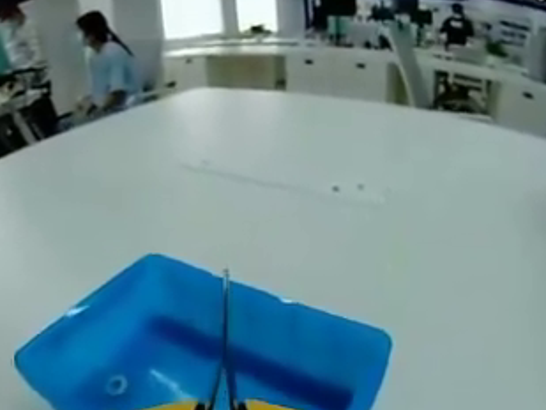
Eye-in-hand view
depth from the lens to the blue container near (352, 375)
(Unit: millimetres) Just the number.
189

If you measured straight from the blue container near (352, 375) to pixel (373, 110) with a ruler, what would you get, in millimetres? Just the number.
751

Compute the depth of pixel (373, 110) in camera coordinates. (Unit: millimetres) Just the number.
843

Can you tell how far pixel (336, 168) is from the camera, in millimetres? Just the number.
512

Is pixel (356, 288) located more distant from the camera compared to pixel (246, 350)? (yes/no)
yes

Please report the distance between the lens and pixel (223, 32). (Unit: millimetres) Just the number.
5621

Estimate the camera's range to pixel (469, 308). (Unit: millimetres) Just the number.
264

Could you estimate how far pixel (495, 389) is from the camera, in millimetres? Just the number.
193

